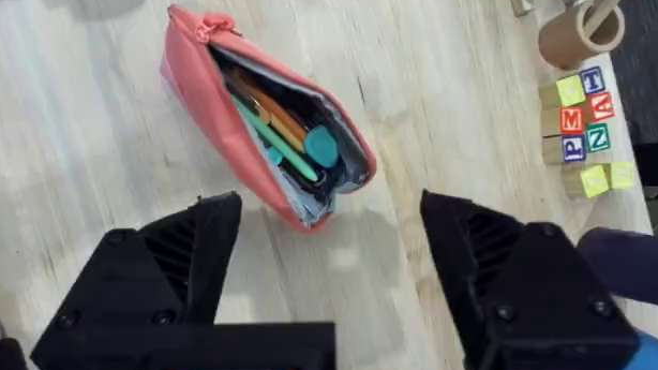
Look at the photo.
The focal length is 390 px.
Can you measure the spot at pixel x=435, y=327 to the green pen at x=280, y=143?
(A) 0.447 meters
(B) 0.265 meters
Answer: B
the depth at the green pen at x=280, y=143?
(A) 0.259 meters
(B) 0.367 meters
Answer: B
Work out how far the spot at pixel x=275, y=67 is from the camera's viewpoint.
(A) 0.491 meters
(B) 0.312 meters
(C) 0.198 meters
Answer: B
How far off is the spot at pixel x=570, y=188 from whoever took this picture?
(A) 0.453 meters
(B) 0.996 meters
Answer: A
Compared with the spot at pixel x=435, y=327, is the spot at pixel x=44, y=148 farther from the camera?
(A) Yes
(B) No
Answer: B
